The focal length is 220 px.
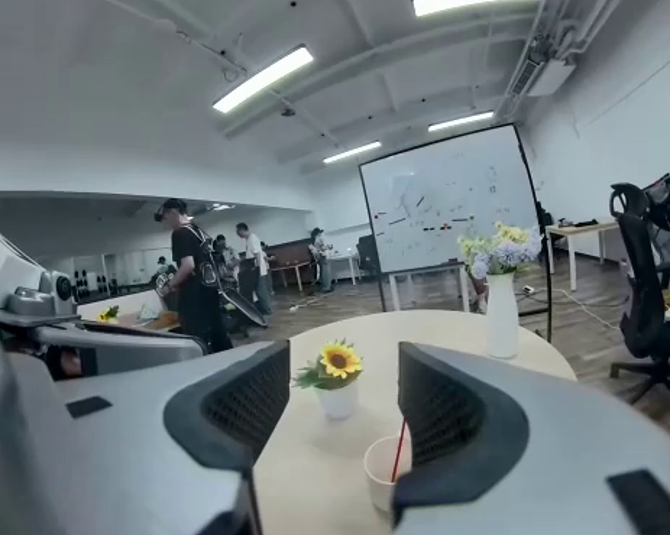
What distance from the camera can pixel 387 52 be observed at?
6.404 feet

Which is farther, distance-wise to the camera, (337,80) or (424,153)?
(337,80)

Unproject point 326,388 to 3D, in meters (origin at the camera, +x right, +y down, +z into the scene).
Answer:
(-0.019, 0.246, 0.425)

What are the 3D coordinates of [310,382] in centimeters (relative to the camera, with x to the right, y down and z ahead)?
(-5.0, 23.1, 42.0)

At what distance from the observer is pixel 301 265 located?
15.694ft

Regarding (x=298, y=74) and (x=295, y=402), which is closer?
(x=295, y=402)

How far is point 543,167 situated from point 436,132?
234.1 cm

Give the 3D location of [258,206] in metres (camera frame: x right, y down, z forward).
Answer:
(-1.428, -1.109, 3.813)

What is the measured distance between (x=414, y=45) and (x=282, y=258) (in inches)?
178.96

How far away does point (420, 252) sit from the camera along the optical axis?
1.479 metres

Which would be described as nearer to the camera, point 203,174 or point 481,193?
point 481,193

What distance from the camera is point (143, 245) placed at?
3666 mm

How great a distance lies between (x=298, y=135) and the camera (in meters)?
3.715

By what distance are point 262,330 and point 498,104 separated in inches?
217.90

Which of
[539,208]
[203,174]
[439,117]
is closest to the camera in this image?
[539,208]

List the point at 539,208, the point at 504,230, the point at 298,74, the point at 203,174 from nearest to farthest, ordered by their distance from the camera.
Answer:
the point at 504,230 < the point at 539,208 < the point at 298,74 < the point at 203,174

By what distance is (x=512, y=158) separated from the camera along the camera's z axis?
3.468 feet

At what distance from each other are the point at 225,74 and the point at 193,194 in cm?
168.1

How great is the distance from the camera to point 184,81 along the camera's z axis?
6.029 feet

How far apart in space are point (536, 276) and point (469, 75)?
3391 millimetres

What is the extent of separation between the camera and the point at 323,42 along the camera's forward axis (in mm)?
1809

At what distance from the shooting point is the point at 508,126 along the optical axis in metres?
1.018

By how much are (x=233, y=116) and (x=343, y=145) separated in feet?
7.107
